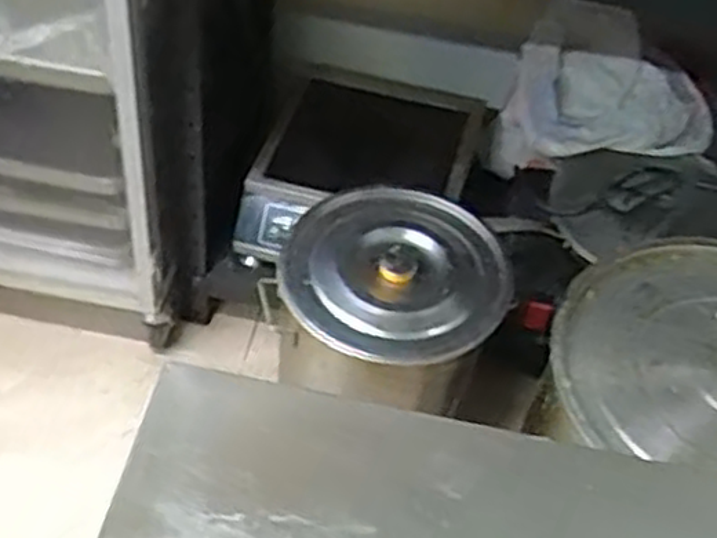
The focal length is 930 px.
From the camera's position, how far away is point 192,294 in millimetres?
1608

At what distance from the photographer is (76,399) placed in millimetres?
1576

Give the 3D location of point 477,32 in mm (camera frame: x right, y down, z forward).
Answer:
(213, -422, 1725)

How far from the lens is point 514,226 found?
1.509 metres

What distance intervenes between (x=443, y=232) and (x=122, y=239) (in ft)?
1.666

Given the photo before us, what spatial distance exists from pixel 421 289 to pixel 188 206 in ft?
1.540

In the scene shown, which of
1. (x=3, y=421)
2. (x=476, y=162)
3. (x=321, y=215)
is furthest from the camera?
(x=476, y=162)

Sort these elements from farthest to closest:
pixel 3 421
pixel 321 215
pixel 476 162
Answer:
pixel 476 162 → pixel 3 421 → pixel 321 215

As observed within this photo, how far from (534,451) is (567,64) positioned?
1.200m

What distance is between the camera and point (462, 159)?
173.3 cm

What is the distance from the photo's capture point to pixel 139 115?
4.250ft

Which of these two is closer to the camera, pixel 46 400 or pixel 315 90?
pixel 46 400

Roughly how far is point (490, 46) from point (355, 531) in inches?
54.20

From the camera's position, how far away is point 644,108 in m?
1.587

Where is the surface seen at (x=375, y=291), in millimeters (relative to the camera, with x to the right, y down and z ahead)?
(23, 33, 1274)

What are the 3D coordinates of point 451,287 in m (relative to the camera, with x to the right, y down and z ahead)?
(0.126, 0.027, 1.277)

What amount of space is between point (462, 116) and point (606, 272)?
1.769 ft

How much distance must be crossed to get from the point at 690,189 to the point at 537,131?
30.2 cm

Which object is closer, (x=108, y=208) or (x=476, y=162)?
(x=108, y=208)

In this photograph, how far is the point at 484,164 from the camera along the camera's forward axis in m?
1.760

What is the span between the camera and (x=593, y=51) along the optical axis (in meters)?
1.628

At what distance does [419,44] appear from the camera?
1855mm

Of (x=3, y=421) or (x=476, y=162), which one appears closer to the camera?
(x=3, y=421)
